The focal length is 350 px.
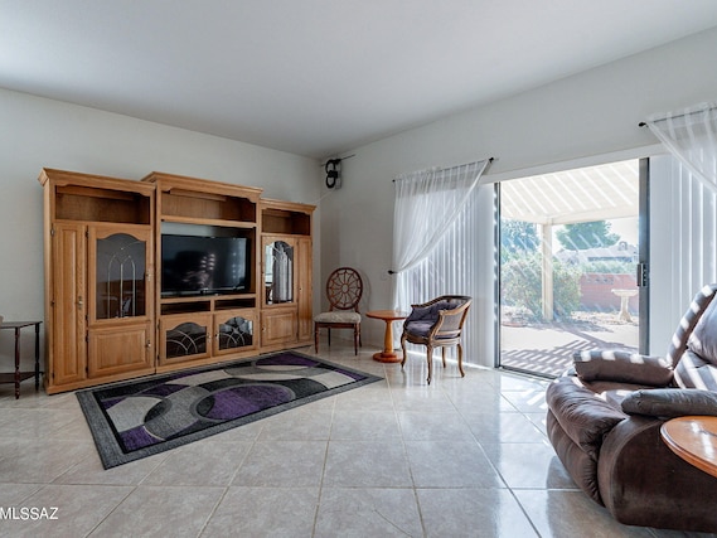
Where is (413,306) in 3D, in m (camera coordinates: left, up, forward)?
(-0.65, -0.45, 4.16)

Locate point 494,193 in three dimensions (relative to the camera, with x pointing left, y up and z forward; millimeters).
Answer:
(-1473, 818, 3856)

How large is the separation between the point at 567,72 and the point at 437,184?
1.56 metres

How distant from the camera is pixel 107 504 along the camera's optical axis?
166 centimetres

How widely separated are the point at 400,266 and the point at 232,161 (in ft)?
8.89

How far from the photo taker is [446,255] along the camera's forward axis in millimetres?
4206

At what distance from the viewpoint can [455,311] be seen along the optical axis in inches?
139

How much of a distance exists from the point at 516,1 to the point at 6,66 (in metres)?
4.00

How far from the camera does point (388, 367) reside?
3984 millimetres

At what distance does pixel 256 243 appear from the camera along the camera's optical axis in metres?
4.43

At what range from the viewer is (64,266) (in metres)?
3.14

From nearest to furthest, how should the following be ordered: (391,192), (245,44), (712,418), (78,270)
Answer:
(712,418), (245,44), (78,270), (391,192)

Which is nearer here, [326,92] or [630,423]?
[630,423]

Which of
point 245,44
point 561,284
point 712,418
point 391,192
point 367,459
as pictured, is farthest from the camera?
point 391,192

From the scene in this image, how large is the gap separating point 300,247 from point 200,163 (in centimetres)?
168

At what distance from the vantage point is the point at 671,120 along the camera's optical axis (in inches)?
106

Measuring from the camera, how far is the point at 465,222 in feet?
13.2

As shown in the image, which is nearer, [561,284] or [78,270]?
[78,270]

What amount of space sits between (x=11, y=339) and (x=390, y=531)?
3921 mm

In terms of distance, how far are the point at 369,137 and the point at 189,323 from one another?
10.8 feet

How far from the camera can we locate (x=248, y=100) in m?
3.62

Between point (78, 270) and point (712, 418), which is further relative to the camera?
point (78, 270)

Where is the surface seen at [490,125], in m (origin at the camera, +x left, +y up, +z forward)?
(-1.40, 1.52, 3.76)
